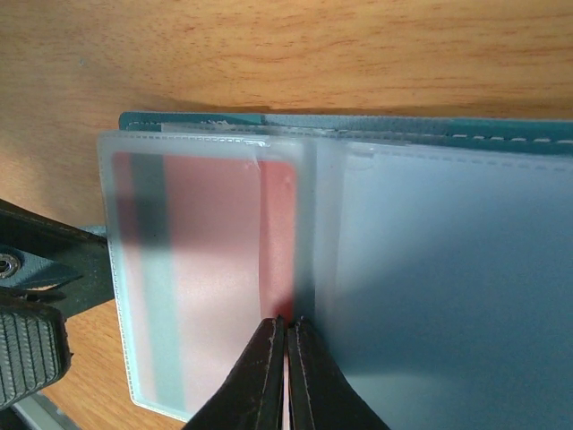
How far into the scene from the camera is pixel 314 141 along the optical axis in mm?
79

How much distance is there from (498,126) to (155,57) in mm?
95

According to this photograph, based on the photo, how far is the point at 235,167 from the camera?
0.286 ft

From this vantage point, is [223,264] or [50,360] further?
[223,264]

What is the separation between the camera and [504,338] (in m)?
0.068

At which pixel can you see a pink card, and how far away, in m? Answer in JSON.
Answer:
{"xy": [214, 233], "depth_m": 0.095}

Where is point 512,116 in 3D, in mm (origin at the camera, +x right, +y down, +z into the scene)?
(40, -17, 61)

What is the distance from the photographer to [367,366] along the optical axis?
0.279ft

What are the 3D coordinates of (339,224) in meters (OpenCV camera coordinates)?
(0.013, 0.003, 0.080)

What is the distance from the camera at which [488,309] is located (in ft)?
0.223

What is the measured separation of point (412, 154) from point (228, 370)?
0.080 m

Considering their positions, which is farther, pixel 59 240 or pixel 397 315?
pixel 59 240

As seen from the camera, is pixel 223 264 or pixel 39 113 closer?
pixel 223 264

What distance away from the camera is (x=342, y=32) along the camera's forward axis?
0.244ft

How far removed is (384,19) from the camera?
0.228 feet

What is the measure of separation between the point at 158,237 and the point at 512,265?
0.088 metres

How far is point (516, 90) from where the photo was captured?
0.198 feet

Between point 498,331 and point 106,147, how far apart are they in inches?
4.32
